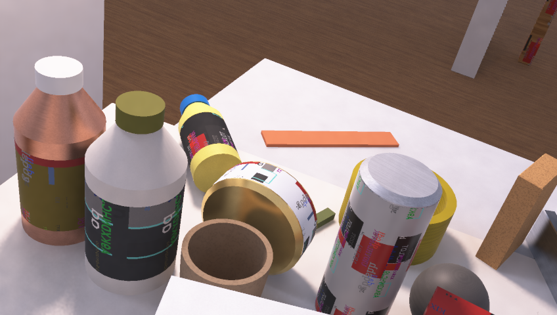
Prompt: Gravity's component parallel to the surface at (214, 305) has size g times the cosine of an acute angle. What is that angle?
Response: About 90 degrees

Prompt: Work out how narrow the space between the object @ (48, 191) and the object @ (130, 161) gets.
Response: About 0.6 centimetres

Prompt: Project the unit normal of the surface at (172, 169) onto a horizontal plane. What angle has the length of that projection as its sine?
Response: About 54 degrees

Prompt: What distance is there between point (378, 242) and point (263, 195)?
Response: About 8.8 centimetres

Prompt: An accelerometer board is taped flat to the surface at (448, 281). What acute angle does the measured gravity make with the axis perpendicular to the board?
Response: About 24 degrees

